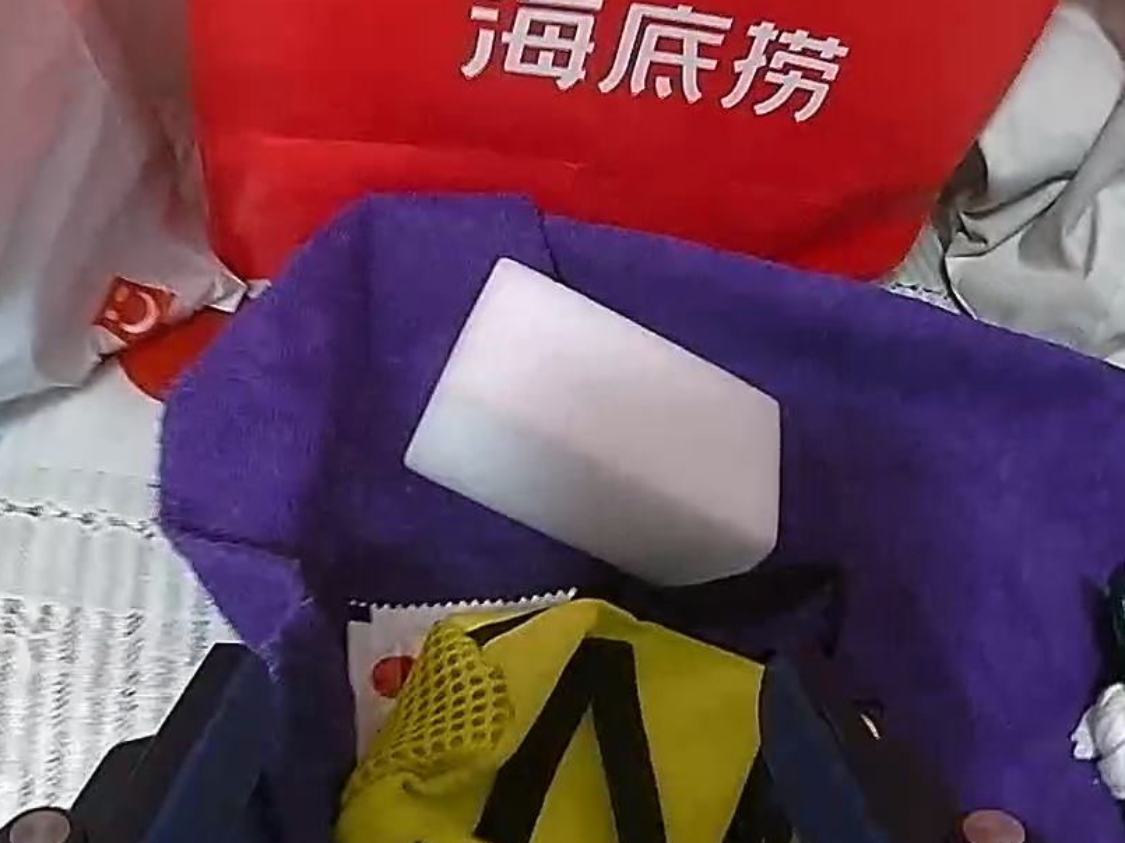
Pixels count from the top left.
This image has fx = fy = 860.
Input: the move from the white foam block at (x=601, y=418) to the small yellow fabric pouch at (x=612, y=808) in camera left/right, up/down, forward/back? [centimeters]
Output: right: 0.1, down: 7.7 and back: 2.8
Input: Based on the photo, is the white foam block at (x=601, y=418) too wide to grip with fingers that open to 9 centimetres?
Output: No.
